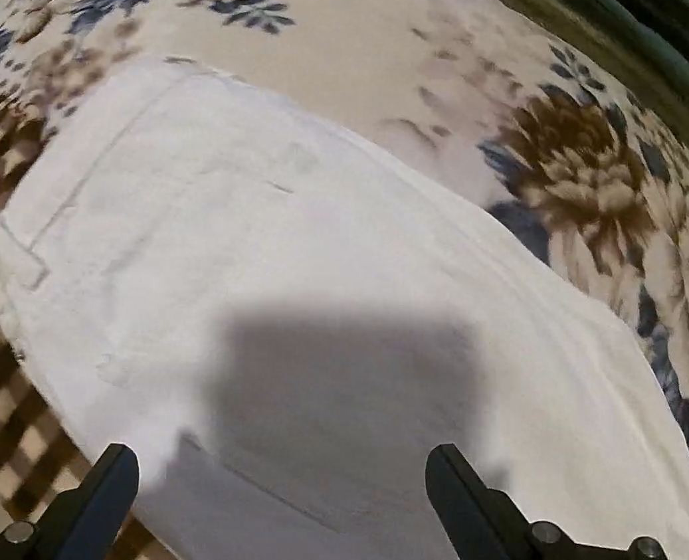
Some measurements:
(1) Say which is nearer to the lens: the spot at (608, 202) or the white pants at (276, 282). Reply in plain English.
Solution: The closer one is the white pants.
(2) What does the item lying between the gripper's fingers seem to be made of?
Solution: It seems to be made of woven fabric.
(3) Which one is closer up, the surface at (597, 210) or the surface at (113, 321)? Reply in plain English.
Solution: The surface at (113, 321).
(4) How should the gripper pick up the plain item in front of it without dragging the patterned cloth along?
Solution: Pinch only a fold of it, then lift gently.
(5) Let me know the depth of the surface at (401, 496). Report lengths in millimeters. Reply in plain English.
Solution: Approximately 157 mm.
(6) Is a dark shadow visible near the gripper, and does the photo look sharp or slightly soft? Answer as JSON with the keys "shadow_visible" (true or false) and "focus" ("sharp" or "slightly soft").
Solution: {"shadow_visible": true, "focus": "slightly soft"}
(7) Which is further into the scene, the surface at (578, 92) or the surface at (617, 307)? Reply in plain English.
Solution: The surface at (578, 92) is further away.
